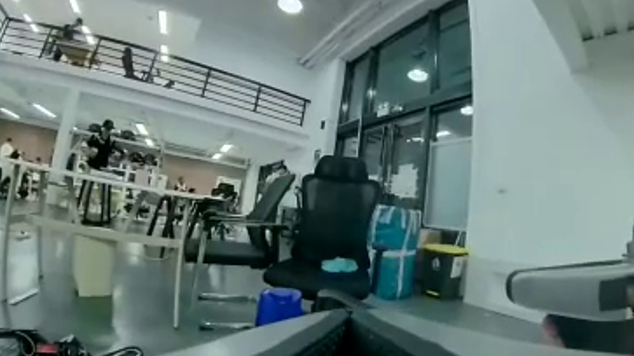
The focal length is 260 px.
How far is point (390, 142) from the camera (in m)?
4.397
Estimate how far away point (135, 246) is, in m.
2.462
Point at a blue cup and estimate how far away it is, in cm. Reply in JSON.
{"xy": [282, 306], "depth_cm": 28.7}
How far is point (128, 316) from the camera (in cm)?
111.8
